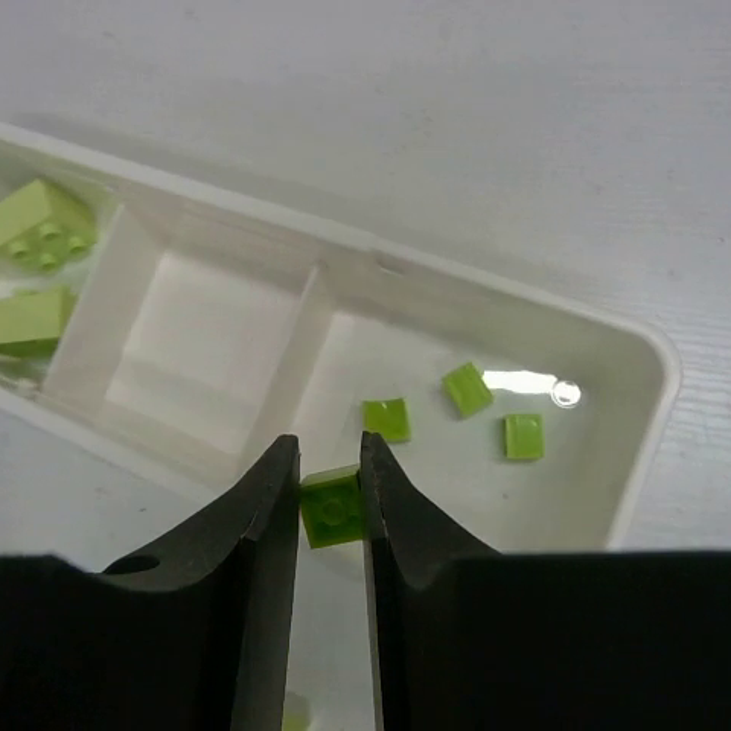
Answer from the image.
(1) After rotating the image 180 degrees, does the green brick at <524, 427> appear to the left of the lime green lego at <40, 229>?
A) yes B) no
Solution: A
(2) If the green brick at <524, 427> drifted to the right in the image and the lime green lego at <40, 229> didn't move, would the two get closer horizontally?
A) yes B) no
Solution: B
